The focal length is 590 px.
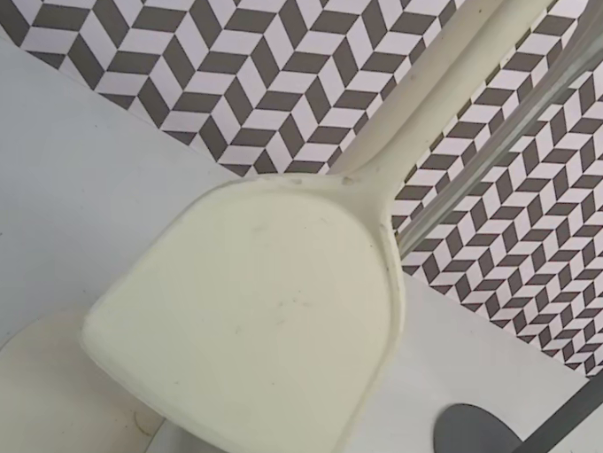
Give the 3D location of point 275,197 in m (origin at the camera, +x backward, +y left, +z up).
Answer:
(-0.219, 0.006, 0.009)

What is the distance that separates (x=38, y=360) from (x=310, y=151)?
0.288 meters

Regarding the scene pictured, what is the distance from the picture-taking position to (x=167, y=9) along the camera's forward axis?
491mm

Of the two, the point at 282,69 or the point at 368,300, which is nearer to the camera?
the point at 368,300

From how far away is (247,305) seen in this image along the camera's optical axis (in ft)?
0.731

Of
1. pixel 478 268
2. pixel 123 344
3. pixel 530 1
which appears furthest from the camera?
pixel 478 268

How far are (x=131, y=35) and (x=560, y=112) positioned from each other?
369 mm

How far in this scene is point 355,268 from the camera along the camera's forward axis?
223mm

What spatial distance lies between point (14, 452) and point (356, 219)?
18.0 cm

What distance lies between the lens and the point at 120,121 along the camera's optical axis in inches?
20.31

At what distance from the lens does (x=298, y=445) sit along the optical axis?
0.229 metres

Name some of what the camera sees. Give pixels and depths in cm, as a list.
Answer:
- cream spatula (252, 331): 22.4 cm

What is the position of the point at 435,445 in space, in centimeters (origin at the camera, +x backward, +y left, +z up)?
(-44.6, -10.5, -16.0)

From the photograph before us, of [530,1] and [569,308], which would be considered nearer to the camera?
[530,1]

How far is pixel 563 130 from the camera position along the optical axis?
54.8 centimetres

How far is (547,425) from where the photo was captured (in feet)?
1.412

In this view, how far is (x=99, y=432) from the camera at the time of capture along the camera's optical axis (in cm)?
31.9

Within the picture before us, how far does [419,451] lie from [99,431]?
0.227 metres
